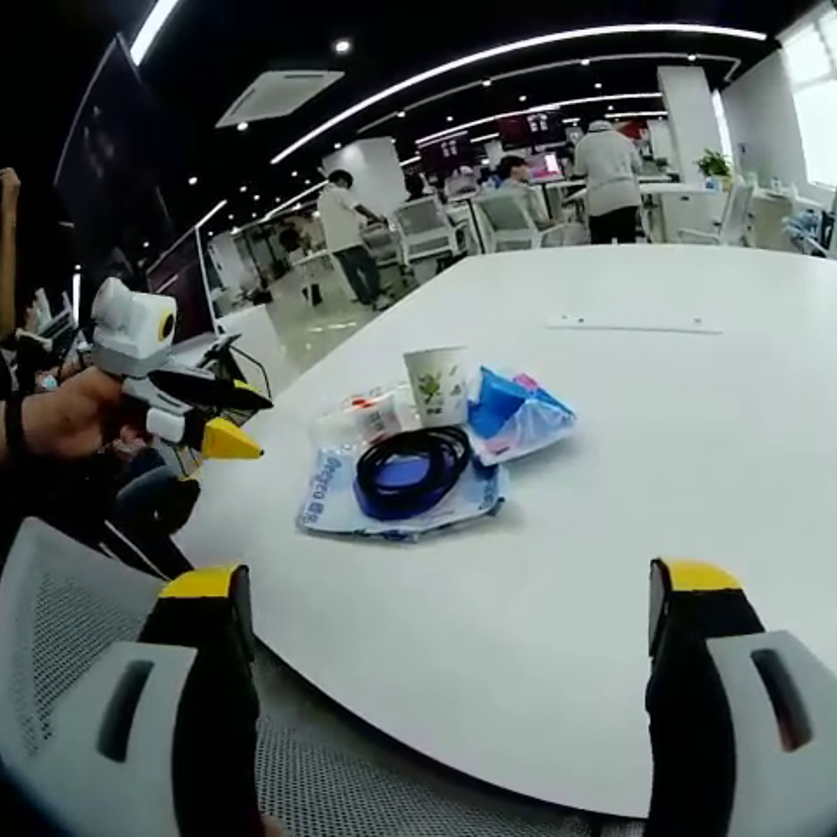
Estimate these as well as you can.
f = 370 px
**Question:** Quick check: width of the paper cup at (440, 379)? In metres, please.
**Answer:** Roughly 0.056 metres.

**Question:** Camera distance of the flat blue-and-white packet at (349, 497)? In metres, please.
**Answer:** The depth is 0.359 metres.

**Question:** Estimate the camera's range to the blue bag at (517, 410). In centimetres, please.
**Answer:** I'd say 34.0 centimetres.

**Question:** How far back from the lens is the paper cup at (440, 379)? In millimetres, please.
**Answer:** About 369 millimetres.

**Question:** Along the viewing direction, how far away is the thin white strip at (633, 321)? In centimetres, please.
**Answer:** Approximately 50.9 centimetres.

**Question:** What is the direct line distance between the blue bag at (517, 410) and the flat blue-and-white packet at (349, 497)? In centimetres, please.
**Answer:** Just about 18.7 centimetres.

